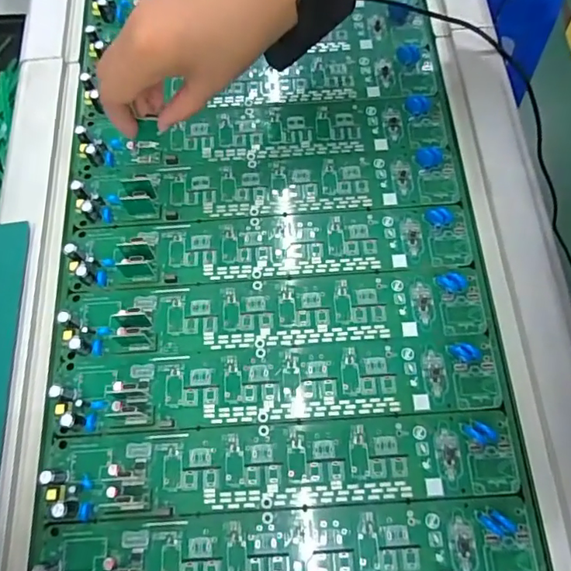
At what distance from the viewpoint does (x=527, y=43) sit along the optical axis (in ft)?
3.043

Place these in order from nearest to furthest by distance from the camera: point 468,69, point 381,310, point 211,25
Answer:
point 211,25
point 381,310
point 468,69

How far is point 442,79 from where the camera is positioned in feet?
1.336

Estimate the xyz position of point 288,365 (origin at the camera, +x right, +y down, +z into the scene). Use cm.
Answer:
(0.2, 5.3, 32.8)

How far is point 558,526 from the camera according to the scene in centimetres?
28.3

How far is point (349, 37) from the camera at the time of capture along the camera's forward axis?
425mm

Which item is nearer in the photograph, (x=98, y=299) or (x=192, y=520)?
(x=192, y=520)

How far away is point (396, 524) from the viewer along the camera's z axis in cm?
29.2

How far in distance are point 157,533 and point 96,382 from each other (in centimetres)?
10.1

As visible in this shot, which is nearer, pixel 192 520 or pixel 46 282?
pixel 192 520

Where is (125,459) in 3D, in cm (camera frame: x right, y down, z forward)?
(-10.0, 10.8, 31.0)

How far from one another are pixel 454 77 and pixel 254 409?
0.992 feet

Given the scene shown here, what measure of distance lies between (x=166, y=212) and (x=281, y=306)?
112mm

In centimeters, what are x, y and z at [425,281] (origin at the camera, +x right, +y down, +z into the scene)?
(9.7, -0.3, 34.5)

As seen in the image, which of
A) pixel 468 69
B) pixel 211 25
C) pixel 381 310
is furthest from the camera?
pixel 468 69

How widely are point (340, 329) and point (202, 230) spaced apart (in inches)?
4.87

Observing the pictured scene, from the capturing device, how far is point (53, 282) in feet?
1.176

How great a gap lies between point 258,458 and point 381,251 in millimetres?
162

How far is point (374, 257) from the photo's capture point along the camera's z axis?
352 mm

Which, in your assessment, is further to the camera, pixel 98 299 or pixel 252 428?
pixel 98 299

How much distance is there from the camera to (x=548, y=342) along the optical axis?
0.329m

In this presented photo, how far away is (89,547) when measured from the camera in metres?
0.295

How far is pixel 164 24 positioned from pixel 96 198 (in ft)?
0.443
